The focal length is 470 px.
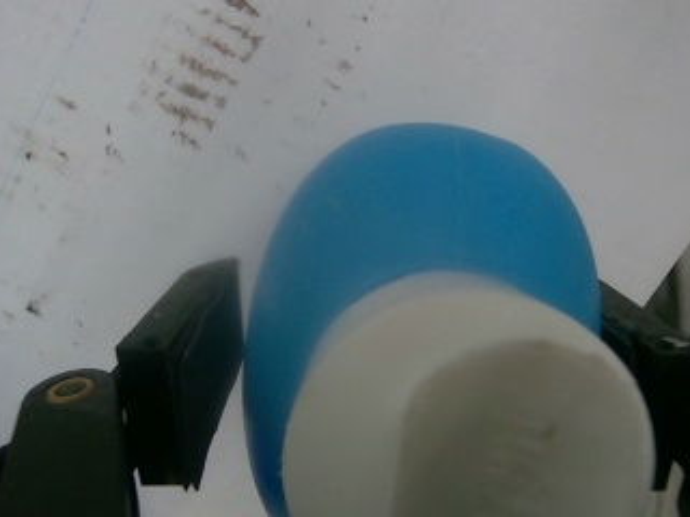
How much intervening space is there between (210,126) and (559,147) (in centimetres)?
16.4

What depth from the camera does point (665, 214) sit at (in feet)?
0.735

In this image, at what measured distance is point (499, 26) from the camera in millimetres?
212

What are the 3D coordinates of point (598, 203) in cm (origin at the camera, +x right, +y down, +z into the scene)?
(12.0, -2.6, 22.3)

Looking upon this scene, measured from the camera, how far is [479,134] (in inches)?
8.24

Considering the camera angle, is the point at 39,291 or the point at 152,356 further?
the point at 39,291

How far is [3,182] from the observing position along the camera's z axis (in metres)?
0.224

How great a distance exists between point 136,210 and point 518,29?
19.7 centimetres

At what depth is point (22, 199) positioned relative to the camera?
225 mm

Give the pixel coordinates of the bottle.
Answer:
(419,216)

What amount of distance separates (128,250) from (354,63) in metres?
0.141

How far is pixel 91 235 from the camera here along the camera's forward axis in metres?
0.227

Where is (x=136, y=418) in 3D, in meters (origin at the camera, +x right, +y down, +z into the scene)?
(-0.033, 0.025, 0.072)

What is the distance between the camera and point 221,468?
0.242 metres

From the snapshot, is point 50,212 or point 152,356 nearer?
point 152,356

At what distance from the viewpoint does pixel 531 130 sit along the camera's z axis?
21.9cm

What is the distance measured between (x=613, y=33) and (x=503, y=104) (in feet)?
0.188
